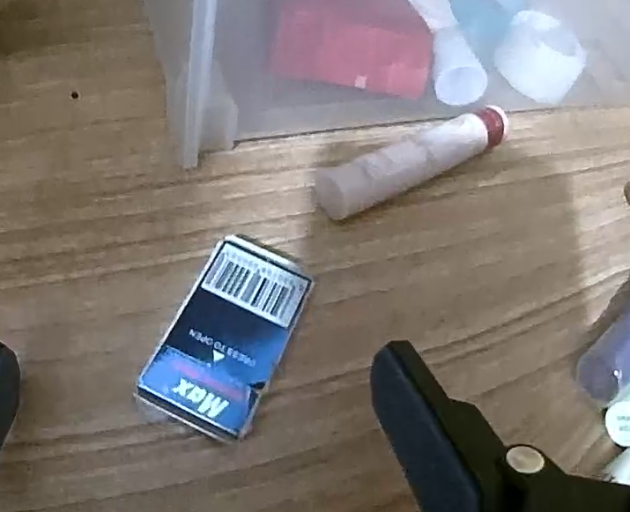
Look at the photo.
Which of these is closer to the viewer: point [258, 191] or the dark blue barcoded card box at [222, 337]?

the dark blue barcoded card box at [222, 337]

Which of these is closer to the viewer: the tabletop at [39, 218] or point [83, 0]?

the tabletop at [39, 218]

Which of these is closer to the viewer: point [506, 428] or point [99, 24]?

point [506, 428]

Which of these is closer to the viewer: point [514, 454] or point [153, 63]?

point [514, 454]

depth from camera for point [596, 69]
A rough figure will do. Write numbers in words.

twenty-one centimetres

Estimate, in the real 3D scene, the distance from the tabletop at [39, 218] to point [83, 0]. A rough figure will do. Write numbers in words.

eleven centimetres

